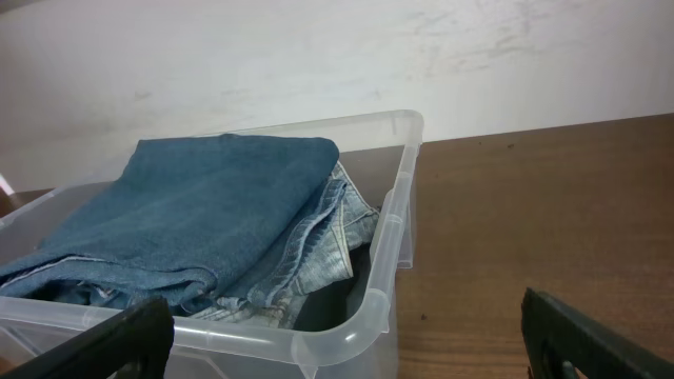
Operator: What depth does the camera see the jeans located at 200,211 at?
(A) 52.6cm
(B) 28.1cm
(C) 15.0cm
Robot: (B)
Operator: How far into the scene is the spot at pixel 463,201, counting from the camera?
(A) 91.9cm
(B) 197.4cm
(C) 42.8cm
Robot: (C)
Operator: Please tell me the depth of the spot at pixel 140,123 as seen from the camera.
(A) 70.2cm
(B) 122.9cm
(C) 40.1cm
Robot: (A)
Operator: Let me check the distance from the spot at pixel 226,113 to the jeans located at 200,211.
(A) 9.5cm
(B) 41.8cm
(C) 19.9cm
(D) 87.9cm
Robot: (B)
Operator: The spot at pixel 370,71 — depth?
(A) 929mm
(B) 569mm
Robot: (B)
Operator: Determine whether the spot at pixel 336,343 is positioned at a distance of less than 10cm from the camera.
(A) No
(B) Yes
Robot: (A)
